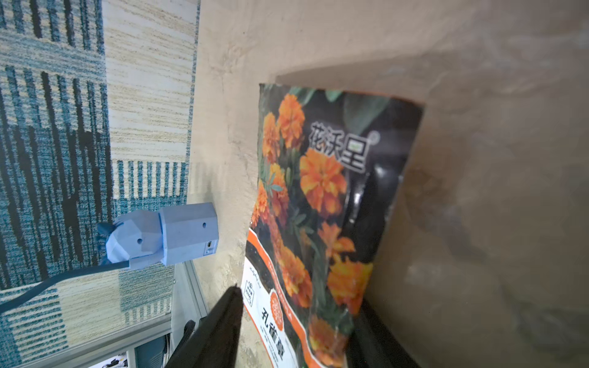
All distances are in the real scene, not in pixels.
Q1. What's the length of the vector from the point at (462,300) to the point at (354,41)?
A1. 99 mm

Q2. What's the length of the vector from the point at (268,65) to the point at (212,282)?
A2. 243 mm

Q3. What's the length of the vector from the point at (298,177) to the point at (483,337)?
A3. 76 mm

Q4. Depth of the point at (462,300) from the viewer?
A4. 65 mm

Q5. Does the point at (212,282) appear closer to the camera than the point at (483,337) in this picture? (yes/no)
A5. No

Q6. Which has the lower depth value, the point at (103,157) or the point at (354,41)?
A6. The point at (354,41)

